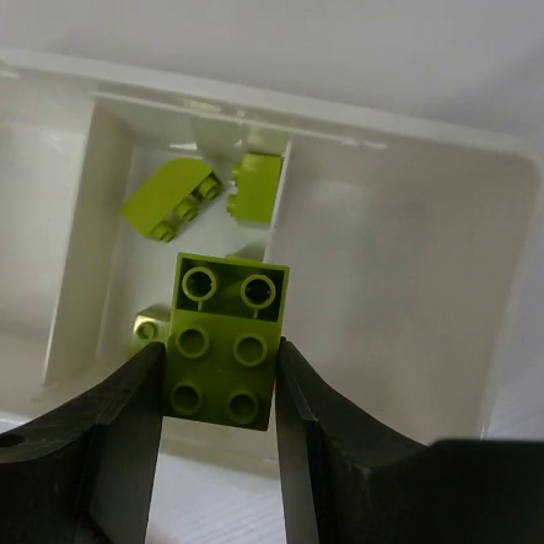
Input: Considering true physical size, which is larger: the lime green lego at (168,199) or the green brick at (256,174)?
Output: The lime green lego
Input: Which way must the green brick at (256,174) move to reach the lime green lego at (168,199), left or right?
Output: Left
